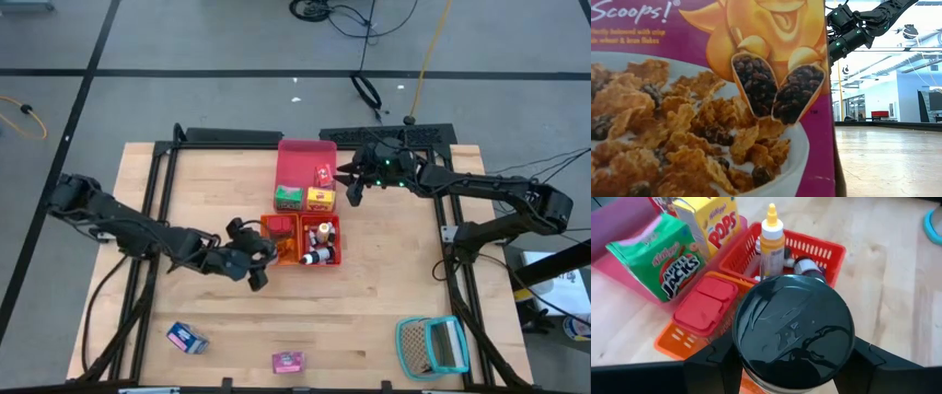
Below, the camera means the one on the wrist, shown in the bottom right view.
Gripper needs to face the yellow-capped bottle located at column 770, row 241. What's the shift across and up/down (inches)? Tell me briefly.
Move 0.3 inches left and 1.8 inches up.
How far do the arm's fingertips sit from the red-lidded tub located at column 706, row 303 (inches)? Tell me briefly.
It's 3.8 inches.
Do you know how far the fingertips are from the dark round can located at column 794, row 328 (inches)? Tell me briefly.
roughly 1.4 inches
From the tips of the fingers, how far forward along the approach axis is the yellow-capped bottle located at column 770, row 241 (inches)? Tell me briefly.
Approx. 5.6 inches.
